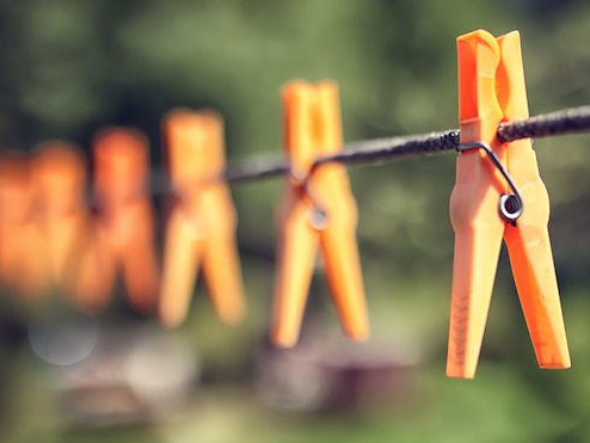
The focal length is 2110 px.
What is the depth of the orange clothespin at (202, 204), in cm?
65.3
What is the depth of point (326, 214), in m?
0.56
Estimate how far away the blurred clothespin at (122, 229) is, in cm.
80.4
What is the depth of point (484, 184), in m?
0.46
